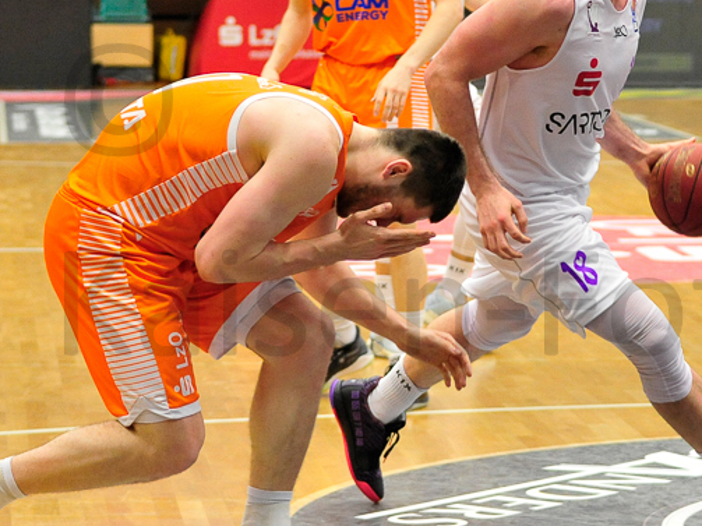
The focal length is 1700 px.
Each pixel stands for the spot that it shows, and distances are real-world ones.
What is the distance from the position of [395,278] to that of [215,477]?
1.66 metres

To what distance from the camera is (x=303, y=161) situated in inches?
141

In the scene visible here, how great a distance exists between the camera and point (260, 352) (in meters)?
3.98

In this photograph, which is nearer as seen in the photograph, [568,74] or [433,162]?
[433,162]

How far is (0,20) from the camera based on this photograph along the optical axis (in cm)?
1807

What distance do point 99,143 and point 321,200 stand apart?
0.58 m

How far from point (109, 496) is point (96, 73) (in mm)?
13504

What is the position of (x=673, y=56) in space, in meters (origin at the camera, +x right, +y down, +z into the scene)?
(3.57, -2.29, 18.65)

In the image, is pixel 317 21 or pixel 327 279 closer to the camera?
pixel 327 279

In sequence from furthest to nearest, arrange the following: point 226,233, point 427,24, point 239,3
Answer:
1. point 239,3
2. point 427,24
3. point 226,233

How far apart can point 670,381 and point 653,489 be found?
2.23ft

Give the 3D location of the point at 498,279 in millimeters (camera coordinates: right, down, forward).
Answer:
(394, 45, 4524)

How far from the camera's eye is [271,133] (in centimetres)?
368

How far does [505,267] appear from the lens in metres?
4.46

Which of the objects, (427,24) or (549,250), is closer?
(549,250)

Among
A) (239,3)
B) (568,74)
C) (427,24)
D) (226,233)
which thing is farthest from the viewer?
(239,3)

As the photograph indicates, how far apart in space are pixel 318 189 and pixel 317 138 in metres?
0.11

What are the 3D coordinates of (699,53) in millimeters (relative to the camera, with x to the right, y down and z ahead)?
(3864, -2319, 18636)

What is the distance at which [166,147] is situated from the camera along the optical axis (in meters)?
3.81

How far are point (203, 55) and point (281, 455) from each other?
12.0m

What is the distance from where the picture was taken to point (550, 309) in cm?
452

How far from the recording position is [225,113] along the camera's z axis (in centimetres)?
376

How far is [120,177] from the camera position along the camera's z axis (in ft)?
12.7
